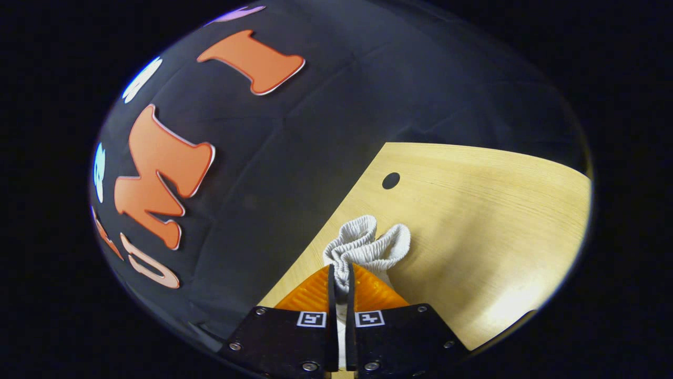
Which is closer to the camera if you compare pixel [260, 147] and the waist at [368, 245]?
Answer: the waist at [368, 245]
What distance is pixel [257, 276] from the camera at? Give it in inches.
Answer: 20.0 inches
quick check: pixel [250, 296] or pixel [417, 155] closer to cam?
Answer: pixel [417, 155]
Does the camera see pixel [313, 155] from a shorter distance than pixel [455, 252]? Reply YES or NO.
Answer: NO
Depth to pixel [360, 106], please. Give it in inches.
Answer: 18.1 inches
